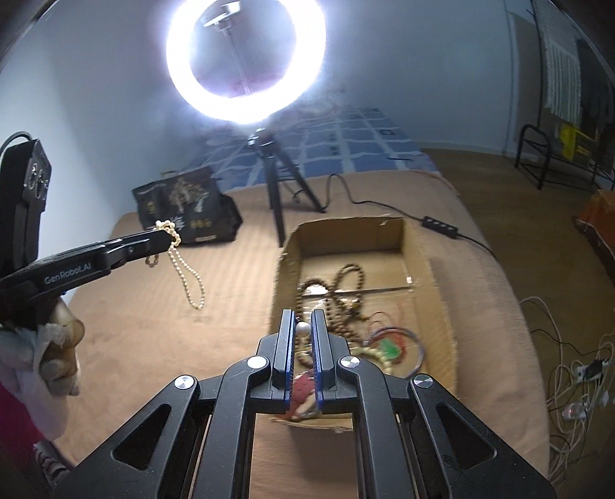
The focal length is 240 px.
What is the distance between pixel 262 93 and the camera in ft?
0.93

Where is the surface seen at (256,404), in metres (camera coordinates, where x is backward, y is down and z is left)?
(-0.067, 0.050, 0.015)

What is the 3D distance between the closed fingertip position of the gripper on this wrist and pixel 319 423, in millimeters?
138

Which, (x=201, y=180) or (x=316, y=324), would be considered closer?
(x=316, y=324)

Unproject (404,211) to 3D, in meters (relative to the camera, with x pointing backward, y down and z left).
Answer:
(-0.427, -0.086, -0.199)

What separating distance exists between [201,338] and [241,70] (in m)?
0.40

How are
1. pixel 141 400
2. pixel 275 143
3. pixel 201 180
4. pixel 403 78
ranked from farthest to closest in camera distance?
1. pixel 403 78
2. pixel 201 180
3. pixel 275 143
4. pixel 141 400

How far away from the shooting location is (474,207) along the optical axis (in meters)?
0.91

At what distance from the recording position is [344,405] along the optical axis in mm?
66

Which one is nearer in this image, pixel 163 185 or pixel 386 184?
pixel 163 185

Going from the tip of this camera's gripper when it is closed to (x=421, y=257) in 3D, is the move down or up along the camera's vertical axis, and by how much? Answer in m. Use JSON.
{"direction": "up", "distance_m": 0.034}

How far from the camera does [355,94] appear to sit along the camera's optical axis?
1263mm

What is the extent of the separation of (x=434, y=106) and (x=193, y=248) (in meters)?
1.71

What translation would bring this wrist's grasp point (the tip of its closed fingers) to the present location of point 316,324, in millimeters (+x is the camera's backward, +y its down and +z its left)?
(24, -5, -5)

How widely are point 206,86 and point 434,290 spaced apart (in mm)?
433

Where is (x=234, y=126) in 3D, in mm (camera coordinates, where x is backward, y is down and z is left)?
(-1009, -637, 336)

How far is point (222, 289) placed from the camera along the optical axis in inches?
14.22

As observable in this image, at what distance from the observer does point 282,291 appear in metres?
0.28

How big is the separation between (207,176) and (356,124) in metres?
0.86

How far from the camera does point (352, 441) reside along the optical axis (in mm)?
181

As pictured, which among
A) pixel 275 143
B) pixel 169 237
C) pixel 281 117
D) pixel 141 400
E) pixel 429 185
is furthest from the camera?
pixel 281 117

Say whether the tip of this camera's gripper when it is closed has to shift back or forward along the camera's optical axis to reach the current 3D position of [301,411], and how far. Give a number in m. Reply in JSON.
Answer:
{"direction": "forward", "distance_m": 0.070}

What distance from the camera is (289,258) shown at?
316 millimetres

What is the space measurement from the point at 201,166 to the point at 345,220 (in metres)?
0.83

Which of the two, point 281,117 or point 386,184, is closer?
point 386,184

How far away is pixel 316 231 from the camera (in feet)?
1.13

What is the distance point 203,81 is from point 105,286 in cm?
49.6
